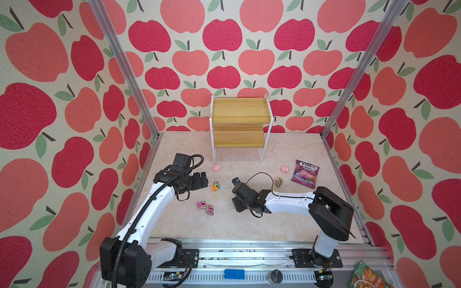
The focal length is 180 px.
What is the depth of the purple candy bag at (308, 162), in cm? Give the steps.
Opposite edges: (296, 159), (319, 166)
Physical size ≈ 13.6 cm
Size in pixels = √((319 − 296)² + (166 − 159)²) = 24 px
Distance = focal length × physical size ÷ size in pixels = 180 × 13.6 ÷ 24 = 102.0 cm
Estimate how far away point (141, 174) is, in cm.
108.6
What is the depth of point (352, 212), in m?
0.495
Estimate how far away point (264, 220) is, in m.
0.867
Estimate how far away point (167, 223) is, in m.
0.855
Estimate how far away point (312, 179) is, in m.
0.971
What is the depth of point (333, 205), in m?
0.517
